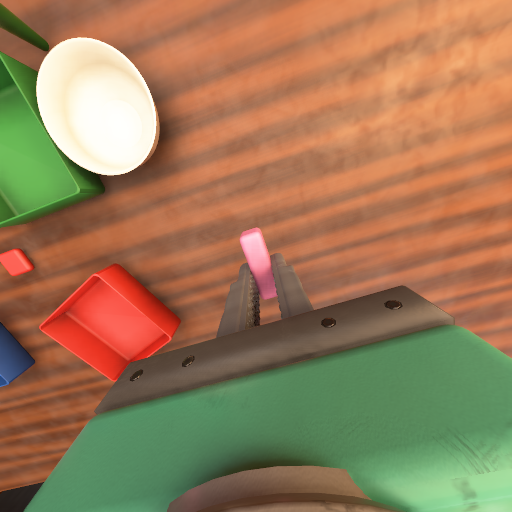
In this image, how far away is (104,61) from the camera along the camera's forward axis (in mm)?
231

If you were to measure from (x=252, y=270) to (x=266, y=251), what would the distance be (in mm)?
19

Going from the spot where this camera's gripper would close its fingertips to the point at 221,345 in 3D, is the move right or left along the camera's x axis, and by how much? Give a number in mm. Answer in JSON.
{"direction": "left", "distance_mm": 20}

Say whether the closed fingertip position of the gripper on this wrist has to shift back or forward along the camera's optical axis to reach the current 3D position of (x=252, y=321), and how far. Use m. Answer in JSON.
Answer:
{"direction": "back", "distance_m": 0.075}

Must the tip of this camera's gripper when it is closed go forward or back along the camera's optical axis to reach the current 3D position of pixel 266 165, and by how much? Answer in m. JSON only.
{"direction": "forward", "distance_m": 0.109}

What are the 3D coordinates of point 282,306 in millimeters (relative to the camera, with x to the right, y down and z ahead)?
(14, 26, 100)

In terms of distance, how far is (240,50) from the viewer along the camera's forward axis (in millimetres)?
251

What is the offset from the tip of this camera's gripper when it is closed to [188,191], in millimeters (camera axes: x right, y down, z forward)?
(-113, -113, 121)

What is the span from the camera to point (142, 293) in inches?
13.49

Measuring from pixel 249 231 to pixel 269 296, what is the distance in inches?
2.27

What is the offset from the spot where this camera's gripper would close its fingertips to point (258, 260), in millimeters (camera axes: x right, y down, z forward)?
(-6, -9, -28)

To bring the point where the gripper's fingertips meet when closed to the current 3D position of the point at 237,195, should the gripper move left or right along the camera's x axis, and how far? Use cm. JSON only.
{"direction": "left", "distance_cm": 3.7}

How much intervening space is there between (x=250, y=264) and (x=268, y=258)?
0.050 feet

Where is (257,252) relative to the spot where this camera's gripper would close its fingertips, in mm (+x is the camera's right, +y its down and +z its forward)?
(-7, -16, -30)

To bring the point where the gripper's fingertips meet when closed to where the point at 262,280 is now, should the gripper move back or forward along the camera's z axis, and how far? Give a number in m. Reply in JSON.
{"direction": "back", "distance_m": 0.023}

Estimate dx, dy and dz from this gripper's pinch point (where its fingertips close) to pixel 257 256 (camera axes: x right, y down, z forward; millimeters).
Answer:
(-7, -12, -29)

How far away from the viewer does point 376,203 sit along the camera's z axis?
1.021ft

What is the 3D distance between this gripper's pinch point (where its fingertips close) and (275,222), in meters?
0.154

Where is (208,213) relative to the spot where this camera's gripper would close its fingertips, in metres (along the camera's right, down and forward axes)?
(-0.084, -0.081, 0.132)

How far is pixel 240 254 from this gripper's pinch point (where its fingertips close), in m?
0.158
